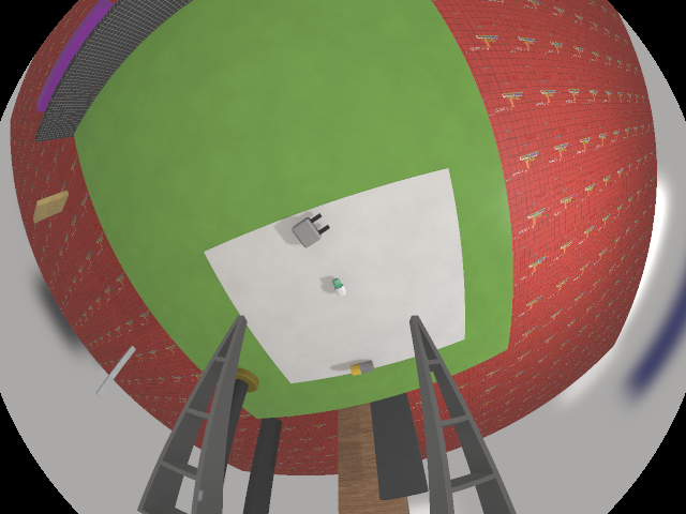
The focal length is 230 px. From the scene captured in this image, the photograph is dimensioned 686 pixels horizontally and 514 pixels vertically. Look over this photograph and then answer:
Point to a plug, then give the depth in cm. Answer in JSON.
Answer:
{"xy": [339, 287], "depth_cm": 39.1}

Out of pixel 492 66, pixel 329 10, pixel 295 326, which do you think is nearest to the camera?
pixel 329 10

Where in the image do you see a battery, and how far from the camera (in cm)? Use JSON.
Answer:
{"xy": [362, 367], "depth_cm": 46.8}

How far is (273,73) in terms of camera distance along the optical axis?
0.258 meters

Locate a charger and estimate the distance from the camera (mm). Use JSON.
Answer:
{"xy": [309, 230], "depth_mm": 345}

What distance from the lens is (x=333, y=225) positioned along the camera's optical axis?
0.360 m

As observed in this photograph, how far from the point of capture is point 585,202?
1.021 m

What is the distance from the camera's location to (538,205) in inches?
41.40

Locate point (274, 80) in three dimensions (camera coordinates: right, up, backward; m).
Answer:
(-0.103, 0.266, -0.264)

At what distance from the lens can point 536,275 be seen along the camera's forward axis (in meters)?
1.259

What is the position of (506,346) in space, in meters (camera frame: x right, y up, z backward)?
(0.464, -0.254, -0.501)

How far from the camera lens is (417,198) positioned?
0.343 meters

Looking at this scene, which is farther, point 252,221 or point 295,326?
point 295,326

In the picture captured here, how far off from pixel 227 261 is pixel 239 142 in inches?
8.23

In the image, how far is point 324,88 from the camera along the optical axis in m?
0.273

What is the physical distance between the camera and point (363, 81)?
0.269 m

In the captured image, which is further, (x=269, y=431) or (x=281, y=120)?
(x=269, y=431)

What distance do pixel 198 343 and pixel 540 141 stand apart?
1849 mm

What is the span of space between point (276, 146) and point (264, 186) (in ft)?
0.217

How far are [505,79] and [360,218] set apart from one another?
1321 mm
